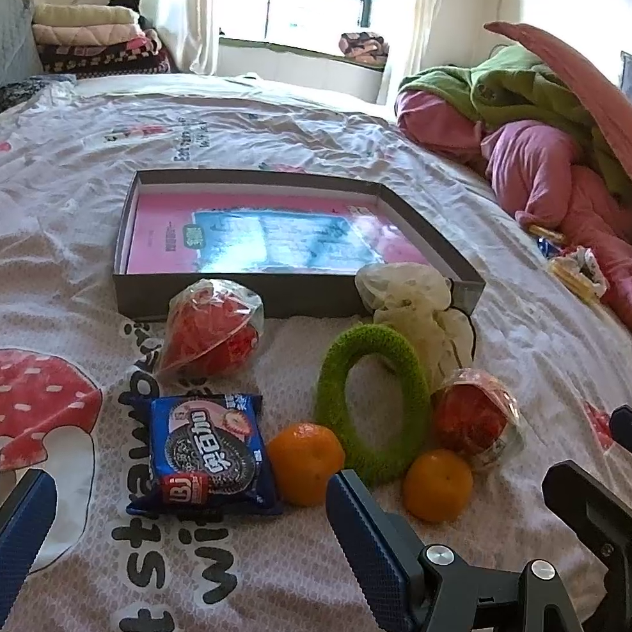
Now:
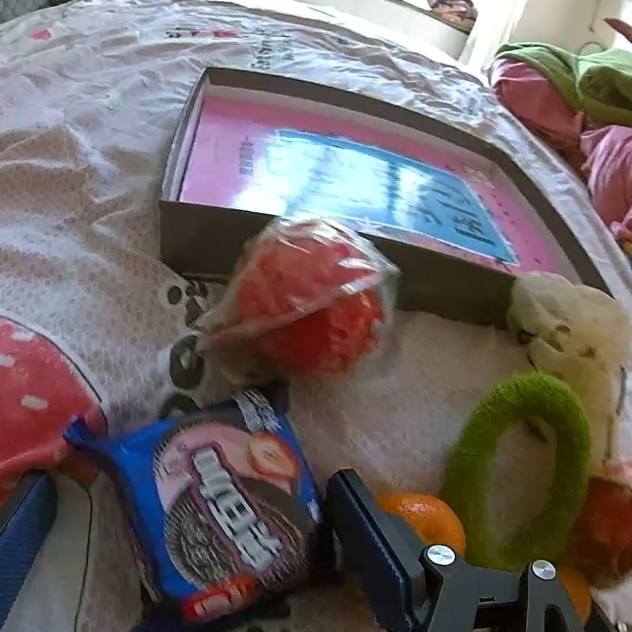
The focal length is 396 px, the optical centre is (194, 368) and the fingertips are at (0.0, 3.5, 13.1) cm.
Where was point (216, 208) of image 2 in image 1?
[152, 274]
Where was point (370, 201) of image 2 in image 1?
[261, 252]
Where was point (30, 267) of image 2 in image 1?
[38, 324]
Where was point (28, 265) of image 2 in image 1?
[37, 323]
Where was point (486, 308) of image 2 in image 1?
[354, 303]
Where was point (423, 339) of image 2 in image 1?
[294, 332]
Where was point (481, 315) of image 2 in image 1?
[350, 309]
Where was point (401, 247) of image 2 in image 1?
[282, 276]
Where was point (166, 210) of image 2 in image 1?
[118, 281]
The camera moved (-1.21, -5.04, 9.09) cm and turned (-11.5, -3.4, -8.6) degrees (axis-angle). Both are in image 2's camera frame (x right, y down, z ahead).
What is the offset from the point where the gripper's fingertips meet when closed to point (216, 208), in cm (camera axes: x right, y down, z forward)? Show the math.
Same point in image 1: (152, 274)
Lens distortion: too large to triangulate
Depth by eye ~ 13.8 cm
Right of the camera ~ 0.8 cm
Down from the camera ~ -5.9 cm
From the fingertips = (right, down, depth) - fingertips = (0.8, -5.9, 13.8) - (0.0, 3.5, 13.1) = (0.8, -9.4, 0.7) cm
Would closing now pinch that exact spot? no
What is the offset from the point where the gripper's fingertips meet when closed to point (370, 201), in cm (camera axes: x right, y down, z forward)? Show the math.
Same point in image 1: (261, 252)
Lens distortion: too large to triangulate
Depth by eye ~ 20.6 cm
Right of the camera ~ 10.5 cm
Down from the camera ~ -10.0 cm
From the fingertips = (right, down, depth) - fingertips = (10.5, -10.0, 20.6) - (0.0, 3.5, 13.1) = (10.5, -13.5, 7.5) cm
Would closing now pinch that exact spot? no
